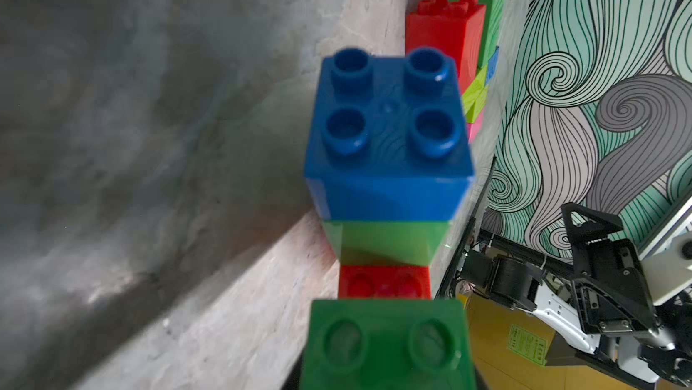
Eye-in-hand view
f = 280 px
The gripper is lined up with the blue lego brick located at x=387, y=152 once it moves 0.1 cm to the right and 6.5 cm up.
